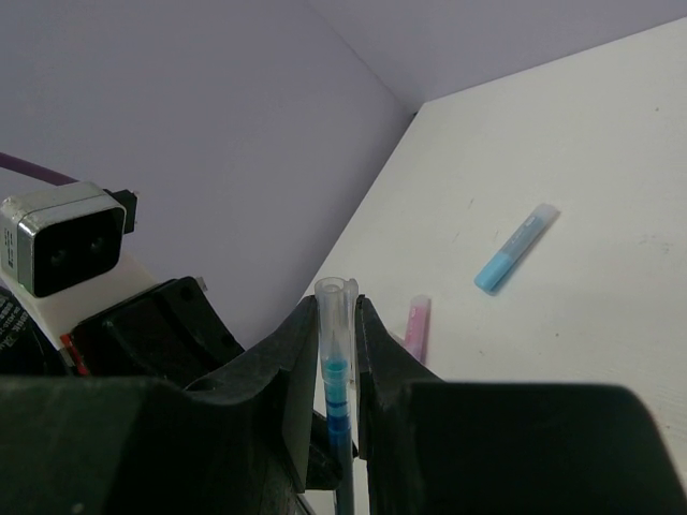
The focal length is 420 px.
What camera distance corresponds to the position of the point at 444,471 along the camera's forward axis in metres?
0.030

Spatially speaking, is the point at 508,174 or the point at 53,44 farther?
the point at 53,44

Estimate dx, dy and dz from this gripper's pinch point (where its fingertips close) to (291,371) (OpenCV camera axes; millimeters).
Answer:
(-6, 4, -66)

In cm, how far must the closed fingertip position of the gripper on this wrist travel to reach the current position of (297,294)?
70.1

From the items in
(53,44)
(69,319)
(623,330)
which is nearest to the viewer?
(69,319)

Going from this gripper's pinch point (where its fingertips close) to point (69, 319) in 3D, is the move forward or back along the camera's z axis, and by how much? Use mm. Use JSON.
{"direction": "forward", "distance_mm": 35}

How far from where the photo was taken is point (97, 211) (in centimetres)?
18.4

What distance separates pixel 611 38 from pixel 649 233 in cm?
33.1

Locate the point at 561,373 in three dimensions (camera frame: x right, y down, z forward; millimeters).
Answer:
(177, 101, 354)

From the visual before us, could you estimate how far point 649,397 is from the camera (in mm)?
299

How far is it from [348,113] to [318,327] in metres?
0.799

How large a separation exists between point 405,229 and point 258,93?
0.379 m

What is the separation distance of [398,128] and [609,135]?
20.60 inches

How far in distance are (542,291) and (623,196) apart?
0.395ft

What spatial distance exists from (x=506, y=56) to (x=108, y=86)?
24.80 inches

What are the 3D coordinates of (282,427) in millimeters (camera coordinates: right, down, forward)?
(-12, 30, 73)

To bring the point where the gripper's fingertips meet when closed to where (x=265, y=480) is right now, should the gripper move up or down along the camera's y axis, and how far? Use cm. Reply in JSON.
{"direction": "down", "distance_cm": 1.6}

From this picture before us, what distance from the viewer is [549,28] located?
0.583 metres

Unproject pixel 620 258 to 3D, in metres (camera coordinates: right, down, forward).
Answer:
(0.241, 0.003, 0.375)

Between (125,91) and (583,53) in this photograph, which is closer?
(583,53)

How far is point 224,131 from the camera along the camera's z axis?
0.750 meters

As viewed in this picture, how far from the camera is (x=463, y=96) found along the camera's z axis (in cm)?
77.3

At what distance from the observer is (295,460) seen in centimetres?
8.8

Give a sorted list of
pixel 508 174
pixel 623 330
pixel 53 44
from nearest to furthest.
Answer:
1. pixel 623 330
2. pixel 508 174
3. pixel 53 44

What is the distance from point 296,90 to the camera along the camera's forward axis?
81.0cm

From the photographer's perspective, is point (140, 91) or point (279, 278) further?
point (279, 278)

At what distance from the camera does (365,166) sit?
896mm
